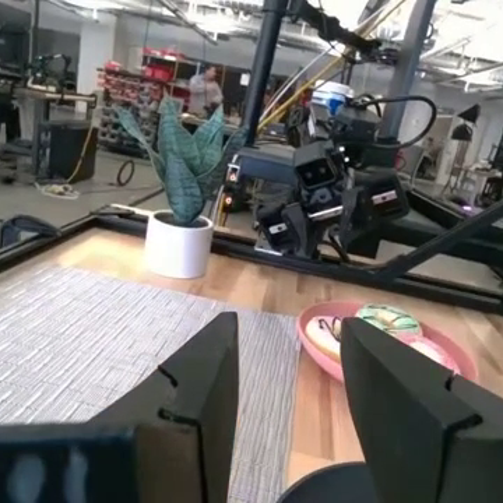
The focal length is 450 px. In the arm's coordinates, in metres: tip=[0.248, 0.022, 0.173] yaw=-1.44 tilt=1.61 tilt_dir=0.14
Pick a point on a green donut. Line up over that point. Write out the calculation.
Green donut: pixel (386, 316)
Going straight down, the gripper lands: below the image
Offset right in the image ~ 0.169 m
Offset up in the image ~ 0.377 m
Image right, in the arm's axes = (cos(yaw), sin(yaw)) = (cos(-1.44), sin(-1.44)) = (0.130, -0.991)
Image up, in the arm's axes = (-sin(yaw), cos(yaw)) = (0.991, 0.130)
Move = offset right * image right + offset up * image up = 0.169 * (0.130, -0.991) + 0.377 * (0.991, 0.130) = (0.396, -0.118) m
Goal = tip + move = (0.248, 0.022) + (0.396, -0.118) = (0.644, -0.096) m
Distance to move = sqrt(0.396**2 + (-0.118)**2) = 0.413 m
Lined up to begin with (within 0.02 m)? 0.413 >= 0.02, so no
